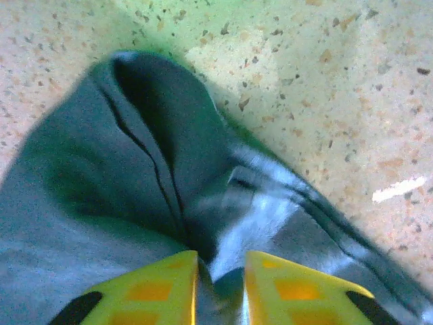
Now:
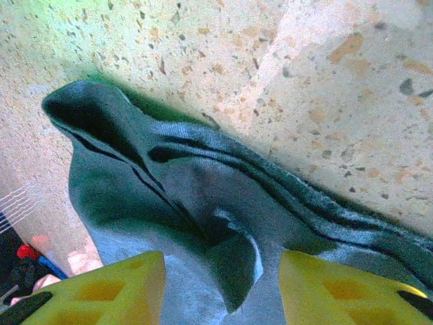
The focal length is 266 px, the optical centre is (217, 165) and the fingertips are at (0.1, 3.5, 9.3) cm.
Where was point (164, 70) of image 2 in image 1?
[244, 107]
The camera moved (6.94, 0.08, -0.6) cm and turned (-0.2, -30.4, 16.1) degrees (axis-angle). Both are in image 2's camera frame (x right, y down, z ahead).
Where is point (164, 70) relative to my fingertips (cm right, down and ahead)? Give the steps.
In image 1: (244, 107)
Lens distortion: small
Without the rotation = (244, 107) rotated by (0.2, 30.4, -16.1) degrees = (386, 65)
Parallax in x = 386 − 164 = 222 px
Pixels from centre = 386 − 217 = 169 px
Depth = (focal length × move right − pixels from centre × move ahead) / parallax = (266 × 6.94 − 169 × (-0.6)) / 222 = (1846.04 − (-101.4)) / 222 = 1947.44 / 222 = 8.8 cm
Right of the camera = (x − centre x) × depth / focal length = (164 − 217) × 8.8 / 266 = -1.8 cm
Down from the camera = (y − centre y) × depth / focal length = (70 − 165) × 8.8 / 266 = -3.1 cm
From the fingertips = (right, down, depth) − fingertips = (-1.8, -3.1, 8.8) − (0.1, 3.5, 9.3) = (-1.9, -6.6, -0.5) cm
Is that point where the fingertips would close? no
